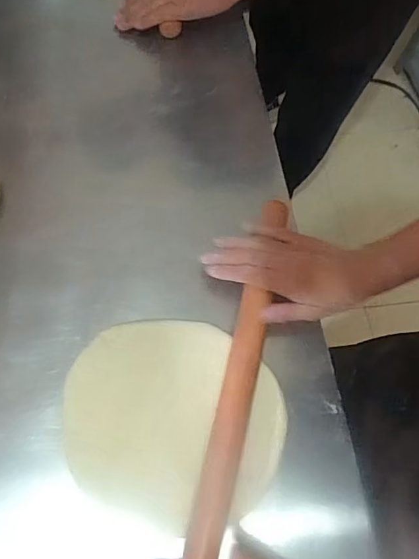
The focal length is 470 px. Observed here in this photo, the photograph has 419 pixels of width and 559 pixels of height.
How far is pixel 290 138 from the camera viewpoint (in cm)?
112.7

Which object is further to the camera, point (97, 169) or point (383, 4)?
point (383, 4)

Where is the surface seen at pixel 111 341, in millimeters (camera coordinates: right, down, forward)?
(-106, 64, 500)

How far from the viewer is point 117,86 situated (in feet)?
2.041

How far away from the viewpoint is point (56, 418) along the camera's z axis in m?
0.494

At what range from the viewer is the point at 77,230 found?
1.825ft

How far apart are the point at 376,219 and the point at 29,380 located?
1.347m

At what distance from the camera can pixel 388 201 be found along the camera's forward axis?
157.6 cm

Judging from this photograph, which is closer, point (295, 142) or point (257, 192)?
point (257, 192)

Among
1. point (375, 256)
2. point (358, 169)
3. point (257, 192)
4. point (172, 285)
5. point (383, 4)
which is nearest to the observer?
point (375, 256)

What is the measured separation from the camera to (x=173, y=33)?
0.641 m

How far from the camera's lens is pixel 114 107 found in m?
0.614

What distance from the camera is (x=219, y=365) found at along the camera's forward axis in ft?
1.692

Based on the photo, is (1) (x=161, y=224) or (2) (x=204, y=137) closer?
(1) (x=161, y=224)

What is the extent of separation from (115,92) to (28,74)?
125 mm

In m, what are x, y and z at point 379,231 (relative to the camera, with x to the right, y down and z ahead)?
(0.555, -0.167, 1.573)

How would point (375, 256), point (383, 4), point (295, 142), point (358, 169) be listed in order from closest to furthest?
point (375, 256)
point (383, 4)
point (295, 142)
point (358, 169)

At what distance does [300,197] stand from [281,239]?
3.636 ft

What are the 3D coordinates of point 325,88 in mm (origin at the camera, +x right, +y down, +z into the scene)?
(251, -418, 997)

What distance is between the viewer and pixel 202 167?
61.5 cm

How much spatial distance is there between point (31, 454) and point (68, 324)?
0.135 m

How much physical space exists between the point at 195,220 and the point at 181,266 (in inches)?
2.72

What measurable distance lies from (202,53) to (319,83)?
1.353ft
